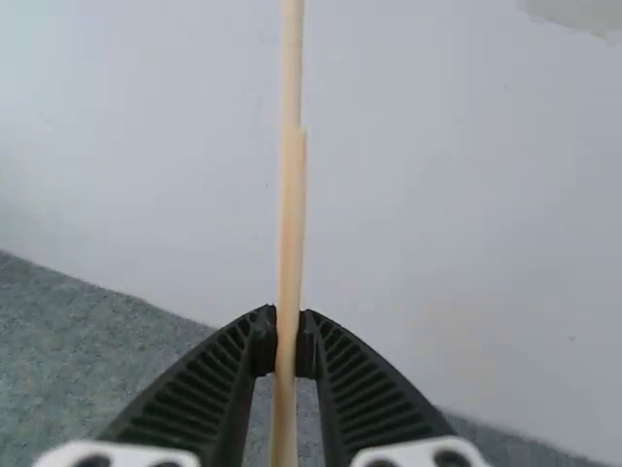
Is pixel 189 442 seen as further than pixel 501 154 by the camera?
No

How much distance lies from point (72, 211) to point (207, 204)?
16.3cm

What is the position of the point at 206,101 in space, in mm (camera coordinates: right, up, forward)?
(-88, 102, 339)

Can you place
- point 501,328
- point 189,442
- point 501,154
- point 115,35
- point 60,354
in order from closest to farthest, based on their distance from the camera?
1. point 189,442
2. point 501,154
3. point 115,35
4. point 501,328
5. point 60,354

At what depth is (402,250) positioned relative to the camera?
0.36 metres

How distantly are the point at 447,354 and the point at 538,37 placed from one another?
0.874 feet

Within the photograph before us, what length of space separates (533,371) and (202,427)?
0.37 meters

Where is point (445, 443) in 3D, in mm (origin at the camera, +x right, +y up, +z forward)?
(21, -35, 75)

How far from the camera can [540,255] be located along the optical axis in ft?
1.06

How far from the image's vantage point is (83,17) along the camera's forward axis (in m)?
0.33

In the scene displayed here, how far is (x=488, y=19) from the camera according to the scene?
0.26 m

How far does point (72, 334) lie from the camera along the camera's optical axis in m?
0.42

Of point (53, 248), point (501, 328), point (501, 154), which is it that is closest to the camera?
point (501, 154)

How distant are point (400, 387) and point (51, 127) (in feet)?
1.39

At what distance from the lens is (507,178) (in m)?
0.30

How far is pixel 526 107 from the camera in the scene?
10.84 inches

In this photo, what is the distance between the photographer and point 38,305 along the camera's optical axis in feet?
1.46

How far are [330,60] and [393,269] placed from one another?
0.17 m

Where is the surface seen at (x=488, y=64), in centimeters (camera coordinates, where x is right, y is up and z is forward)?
(10.3, 10.4, 27.0)

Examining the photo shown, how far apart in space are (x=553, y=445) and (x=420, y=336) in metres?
0.16

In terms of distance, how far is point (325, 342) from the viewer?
4.27 inches

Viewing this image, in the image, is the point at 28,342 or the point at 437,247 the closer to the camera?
the point at 437,247

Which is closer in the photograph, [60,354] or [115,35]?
[115,35]
